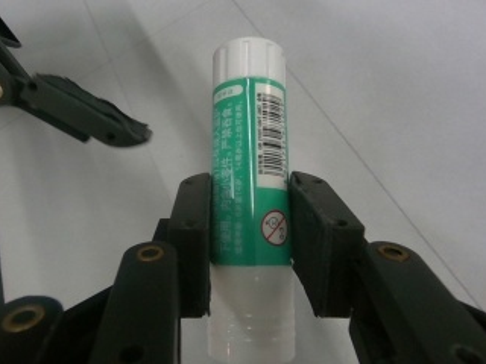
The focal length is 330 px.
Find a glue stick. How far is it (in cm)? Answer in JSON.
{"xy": [251, 322], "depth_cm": 7.8}
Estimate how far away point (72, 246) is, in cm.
18.2
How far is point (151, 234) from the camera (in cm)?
17.1
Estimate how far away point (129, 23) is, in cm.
23.6
